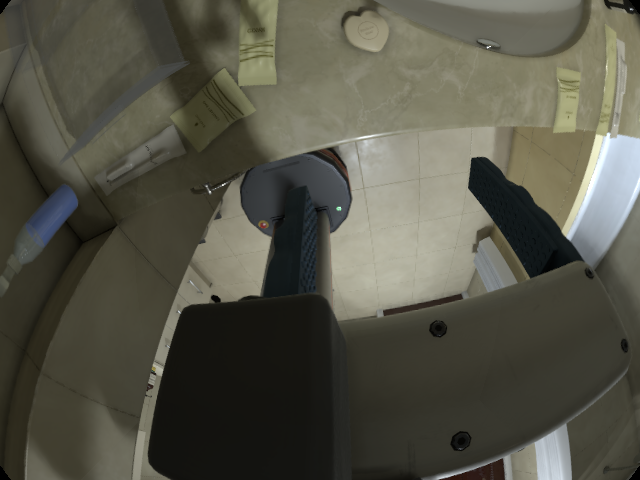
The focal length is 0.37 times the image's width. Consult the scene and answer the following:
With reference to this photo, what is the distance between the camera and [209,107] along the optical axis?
0.745 feet

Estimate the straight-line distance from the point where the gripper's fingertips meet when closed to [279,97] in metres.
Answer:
0.173

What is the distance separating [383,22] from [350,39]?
4.0 centimetres

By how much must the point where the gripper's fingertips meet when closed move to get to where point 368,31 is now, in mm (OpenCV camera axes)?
(52, -186, 33)

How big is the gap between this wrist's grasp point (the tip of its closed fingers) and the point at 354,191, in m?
1.149

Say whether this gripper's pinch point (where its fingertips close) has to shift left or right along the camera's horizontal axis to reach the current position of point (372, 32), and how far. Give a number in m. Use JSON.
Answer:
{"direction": "right", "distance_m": 0.057}

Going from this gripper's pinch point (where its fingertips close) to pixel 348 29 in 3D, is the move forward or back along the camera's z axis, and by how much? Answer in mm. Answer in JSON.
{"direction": "forward", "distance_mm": 32}

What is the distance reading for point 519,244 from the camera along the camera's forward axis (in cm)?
8.1

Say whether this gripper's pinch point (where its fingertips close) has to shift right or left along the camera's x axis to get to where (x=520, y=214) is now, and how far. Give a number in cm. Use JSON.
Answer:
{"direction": "right", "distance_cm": 9.2}

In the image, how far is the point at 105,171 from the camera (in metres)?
0.269

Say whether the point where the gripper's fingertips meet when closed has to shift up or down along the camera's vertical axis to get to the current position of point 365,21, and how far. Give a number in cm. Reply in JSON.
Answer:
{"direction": "up", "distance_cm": 19.4}

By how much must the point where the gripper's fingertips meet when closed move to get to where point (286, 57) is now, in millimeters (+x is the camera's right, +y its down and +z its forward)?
(-32, -172, 63)

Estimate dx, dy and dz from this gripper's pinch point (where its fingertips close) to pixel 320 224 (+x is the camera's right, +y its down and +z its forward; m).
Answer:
(0.006, -0.040, 0.819)

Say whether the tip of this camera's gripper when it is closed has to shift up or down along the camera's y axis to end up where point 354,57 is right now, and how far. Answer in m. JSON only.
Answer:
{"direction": "up", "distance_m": 0.172}

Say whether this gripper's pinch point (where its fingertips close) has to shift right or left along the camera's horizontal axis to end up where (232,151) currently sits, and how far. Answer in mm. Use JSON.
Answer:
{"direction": "left", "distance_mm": 109}

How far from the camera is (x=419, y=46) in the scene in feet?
0.593

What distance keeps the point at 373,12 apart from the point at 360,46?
0.140ft

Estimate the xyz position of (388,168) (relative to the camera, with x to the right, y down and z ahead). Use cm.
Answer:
(35.2, -36.7, 114.0)

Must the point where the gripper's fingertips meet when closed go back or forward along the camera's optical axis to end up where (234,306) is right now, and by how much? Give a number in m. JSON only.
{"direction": "back", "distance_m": 0.096}

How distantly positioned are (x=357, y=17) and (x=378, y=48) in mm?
40
